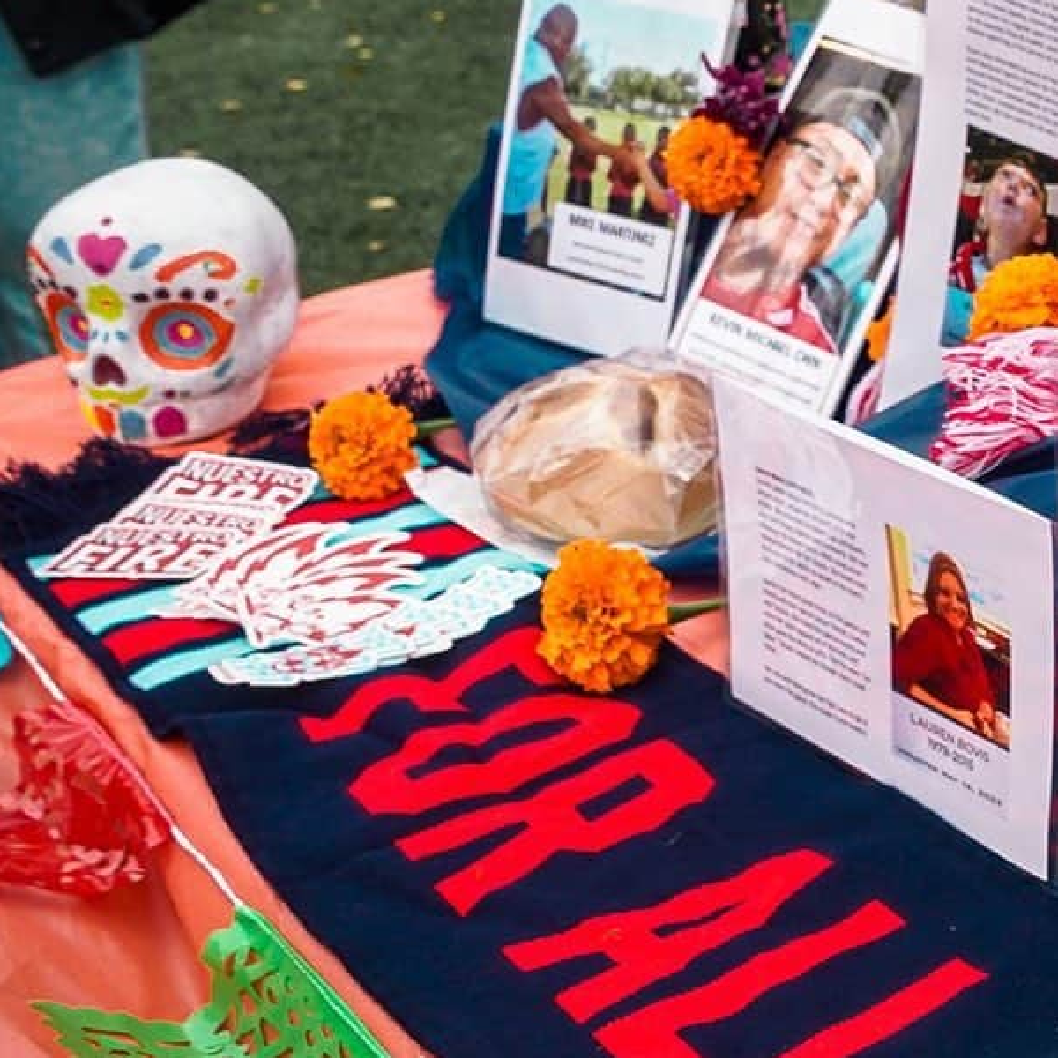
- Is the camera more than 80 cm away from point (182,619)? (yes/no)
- Yes.
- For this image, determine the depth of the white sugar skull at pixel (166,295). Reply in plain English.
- Approximately 203 cm.
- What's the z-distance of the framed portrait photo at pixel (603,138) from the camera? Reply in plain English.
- 213 cm, roughly.
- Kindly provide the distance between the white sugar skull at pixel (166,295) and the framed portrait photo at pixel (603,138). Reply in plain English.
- I get 31 cm.
